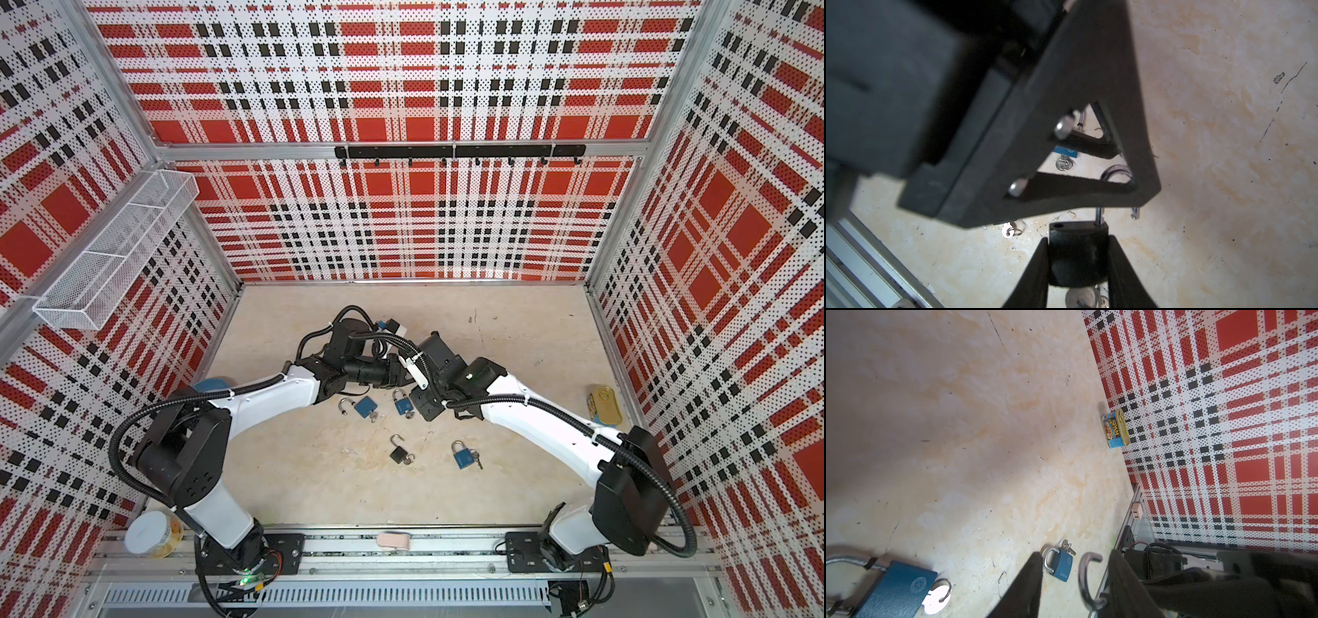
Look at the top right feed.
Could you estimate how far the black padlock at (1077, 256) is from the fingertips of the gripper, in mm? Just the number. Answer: 12
